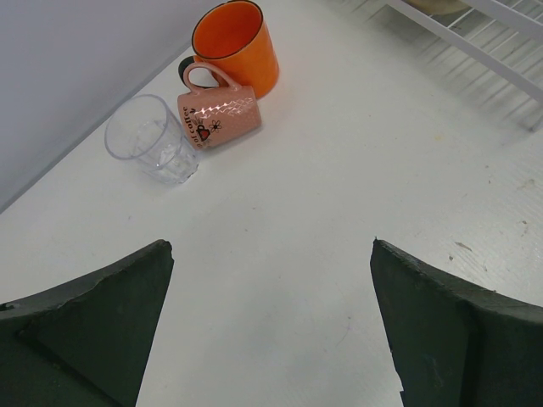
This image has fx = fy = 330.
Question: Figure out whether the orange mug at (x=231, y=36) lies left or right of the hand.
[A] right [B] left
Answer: [B]

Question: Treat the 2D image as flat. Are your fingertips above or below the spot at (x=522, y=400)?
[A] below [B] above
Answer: [B]

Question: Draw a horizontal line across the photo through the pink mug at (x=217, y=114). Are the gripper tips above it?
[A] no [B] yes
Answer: [A]

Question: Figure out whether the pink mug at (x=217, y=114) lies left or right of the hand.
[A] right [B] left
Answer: [B]

